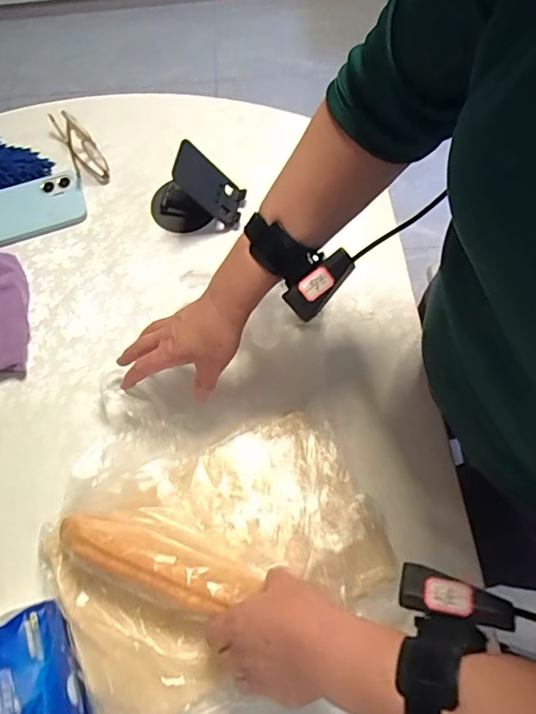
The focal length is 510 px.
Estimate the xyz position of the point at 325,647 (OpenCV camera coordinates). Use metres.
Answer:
(0.037, 0.191, 0.371)

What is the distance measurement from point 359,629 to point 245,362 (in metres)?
0.308

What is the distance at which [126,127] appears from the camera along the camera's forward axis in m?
0.733

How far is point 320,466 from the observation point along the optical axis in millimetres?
546

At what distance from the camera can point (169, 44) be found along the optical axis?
179.1 cm

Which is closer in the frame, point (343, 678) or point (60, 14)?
point (343, 678)

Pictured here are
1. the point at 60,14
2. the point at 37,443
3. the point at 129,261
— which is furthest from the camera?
the point at 60,14

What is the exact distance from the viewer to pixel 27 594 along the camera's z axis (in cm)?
54.3

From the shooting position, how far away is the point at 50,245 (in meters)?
0.669

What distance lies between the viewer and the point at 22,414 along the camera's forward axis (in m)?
0.591

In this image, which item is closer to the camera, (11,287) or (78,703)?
(78,703)

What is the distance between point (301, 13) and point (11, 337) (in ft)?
6.046

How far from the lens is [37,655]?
44.8 cm

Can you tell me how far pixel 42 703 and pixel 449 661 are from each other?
0.324 meters

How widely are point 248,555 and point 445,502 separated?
0.214 meters

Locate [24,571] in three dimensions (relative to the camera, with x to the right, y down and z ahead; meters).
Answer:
(-0.257, 0.221, 0.550)

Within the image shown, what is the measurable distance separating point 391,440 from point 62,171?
1.913 feet

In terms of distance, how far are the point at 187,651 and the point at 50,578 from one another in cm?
15.0

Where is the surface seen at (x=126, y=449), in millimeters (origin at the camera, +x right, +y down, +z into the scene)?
(-154, 96, 554)

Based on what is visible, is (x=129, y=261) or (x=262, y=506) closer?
(x=262, y=506)

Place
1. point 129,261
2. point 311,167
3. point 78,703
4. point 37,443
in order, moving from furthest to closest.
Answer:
point 129,261, point 37,443, point 78,703, point 311,167

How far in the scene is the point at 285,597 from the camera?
411 millimetres

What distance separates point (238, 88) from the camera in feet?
5.875
